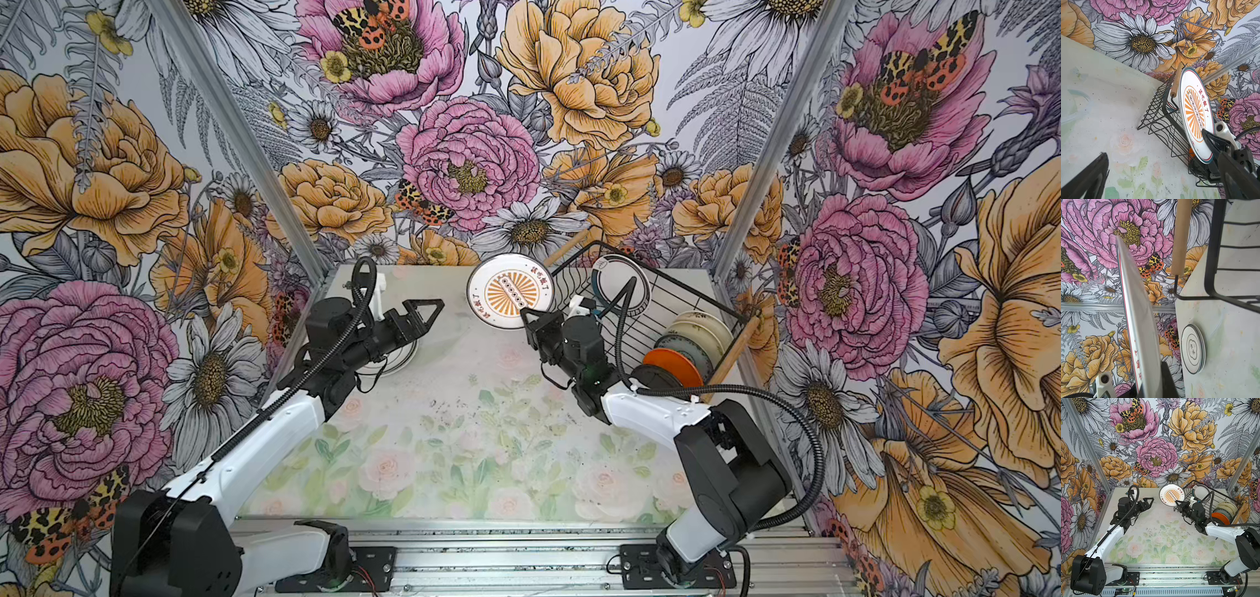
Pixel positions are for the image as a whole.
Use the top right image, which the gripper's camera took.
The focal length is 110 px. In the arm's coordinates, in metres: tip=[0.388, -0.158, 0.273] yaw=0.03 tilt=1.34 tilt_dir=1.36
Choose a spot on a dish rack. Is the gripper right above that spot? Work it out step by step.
Dish rack: at (1157, 112)
Where the gripper would land: (1068, 192)
Gap right in the image ≈ 0.217 m
Gap up in the image ≈ 0.295 m
Image right, in the arm's axes = (cos(yaw), sin(yaw)) = (cos(0.03), sin(0.03)) = (1.000, 0.030)
Image up, in the arm's axes = (-sin(yaw), cos(yaw)) = (-0.030, 1.000)
Move = gap right × image right + gap up × image up = 0.217 × (1.000, 0.030) + 0.295 × (-0.030, 1.000) = (0.208, 0.302) m
Target = tip + move = (0.388, -0.158) + (0.208, 0.302) = (0.596, 0.144) m
Length of the move = √(0.208² + 0.302²) = 0.367 m
Lined up (within 0.02 m)? 0.367 ≥ 0.02, so no
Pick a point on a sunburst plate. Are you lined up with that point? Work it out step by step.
Sunburst plate: at (1195, 117)
Where the gripper would land: (1068, 192)
Gap right in the image ≈ 0.120 m
Gap up in the image ≈ 0.108 m
Image right, in the arm's axes = (cos(yaw), sin(yaw)) = (cos(0.03), sin(0.03)) = (1.000, 0.030)
Image up, in the arm's axes = (-sin(yaw), cos(yaw)) = (-0.030, 1.000)
Move = gap right × image right + gap up × image up = 0.120 × (1.000, 0.030) + 0.108 × (-0.030, 1.000) = (0.117, 0.112) m
Target = tip + move = (0.388, -0.158) + (0.117, 0.112) = (0.505, -0.046) m
Length of the move = √(0.117² + 0.112²) = 0.162 m
Lined up (within 0.02 m)? 0.162 ≥ 0.02, so no
